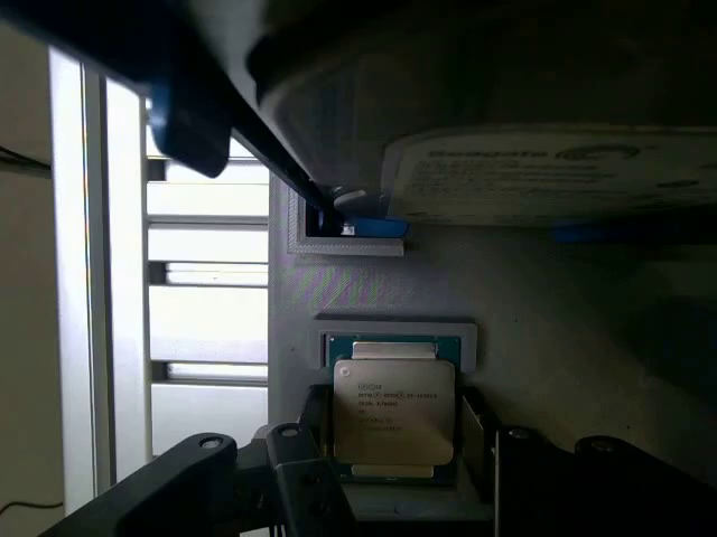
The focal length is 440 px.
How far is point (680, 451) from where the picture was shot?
0.159 metres

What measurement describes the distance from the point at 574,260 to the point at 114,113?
7.03 inches

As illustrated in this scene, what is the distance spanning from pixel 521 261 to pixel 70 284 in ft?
0.555

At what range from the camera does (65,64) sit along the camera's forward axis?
161 millimetres

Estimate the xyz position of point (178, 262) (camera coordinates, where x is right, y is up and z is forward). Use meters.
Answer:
(-0.069, 0.004, 0.170)

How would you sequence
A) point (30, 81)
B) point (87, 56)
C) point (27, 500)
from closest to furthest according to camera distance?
point (87, 56), point (30, 81), point (27, 500)

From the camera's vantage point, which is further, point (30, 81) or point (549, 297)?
point (30, 81)

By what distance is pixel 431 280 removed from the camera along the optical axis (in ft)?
0.518

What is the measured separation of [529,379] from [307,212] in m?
0.102

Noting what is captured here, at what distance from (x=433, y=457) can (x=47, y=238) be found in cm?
112.1

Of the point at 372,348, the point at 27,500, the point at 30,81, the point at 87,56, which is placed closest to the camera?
the point at 87,56

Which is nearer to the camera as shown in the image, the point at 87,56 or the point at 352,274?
the point at 87,56

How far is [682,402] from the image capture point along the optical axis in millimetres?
158

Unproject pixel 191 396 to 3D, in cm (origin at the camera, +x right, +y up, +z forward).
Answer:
(-6.6, -4.8, 17.2)

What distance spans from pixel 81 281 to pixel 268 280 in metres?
0.074

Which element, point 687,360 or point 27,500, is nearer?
point 687,360

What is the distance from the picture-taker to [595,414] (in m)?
0.160

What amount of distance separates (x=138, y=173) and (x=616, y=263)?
0.179 meters

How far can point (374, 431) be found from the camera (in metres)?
0.142

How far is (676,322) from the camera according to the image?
156mm

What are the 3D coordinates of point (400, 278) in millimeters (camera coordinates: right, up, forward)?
(15, -2, 158)

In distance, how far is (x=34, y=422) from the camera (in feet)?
3.357

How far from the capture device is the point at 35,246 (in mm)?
990
